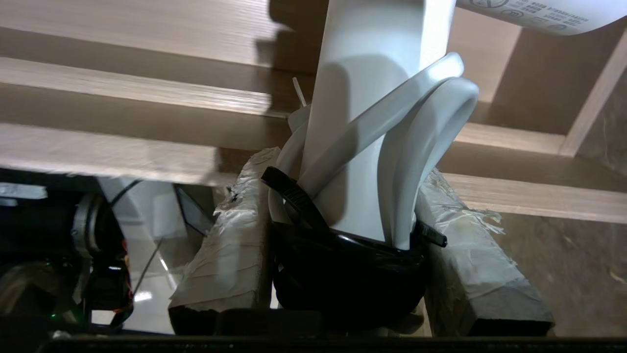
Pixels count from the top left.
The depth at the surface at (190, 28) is 30.9 cm.
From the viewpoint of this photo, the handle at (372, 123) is 8.7 cm away.
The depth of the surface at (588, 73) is 26.6 cm.
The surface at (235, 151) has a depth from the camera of 21.1 cm.
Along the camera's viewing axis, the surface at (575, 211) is 22.7 cm out.
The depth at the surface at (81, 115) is 22.0 cm.
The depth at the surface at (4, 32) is 28.5 cm.
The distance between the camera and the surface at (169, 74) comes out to 27.2 cm.
